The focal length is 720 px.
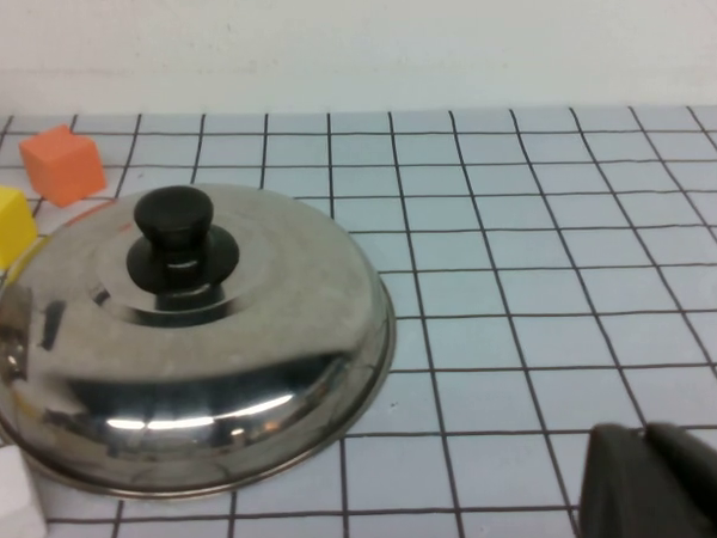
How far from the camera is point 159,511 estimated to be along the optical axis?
1.055 feet

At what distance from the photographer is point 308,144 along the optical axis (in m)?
0.552

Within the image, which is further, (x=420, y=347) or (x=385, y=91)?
(x=385, y=91)

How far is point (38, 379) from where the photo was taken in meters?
0.320

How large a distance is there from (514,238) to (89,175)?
28.6 cm

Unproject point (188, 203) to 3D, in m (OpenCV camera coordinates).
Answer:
(-0.083, -0.032, 0.354)

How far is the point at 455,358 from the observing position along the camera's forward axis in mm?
399

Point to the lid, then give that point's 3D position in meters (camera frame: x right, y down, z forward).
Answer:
[269, 326], at (-0.042, 0.028, 0.342)

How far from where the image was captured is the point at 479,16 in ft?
1.794

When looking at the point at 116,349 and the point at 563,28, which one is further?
the point at 563,28

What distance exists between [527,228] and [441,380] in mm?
150

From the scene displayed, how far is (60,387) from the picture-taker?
1.031 ft

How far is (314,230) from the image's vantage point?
1.362 feet

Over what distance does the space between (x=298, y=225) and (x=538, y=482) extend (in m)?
0.187

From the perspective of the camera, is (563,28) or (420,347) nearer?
(420,347)

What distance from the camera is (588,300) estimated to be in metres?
0.439

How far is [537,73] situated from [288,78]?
196mm

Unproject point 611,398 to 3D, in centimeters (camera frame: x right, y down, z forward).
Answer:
(13.3, 6.8, 38.4)
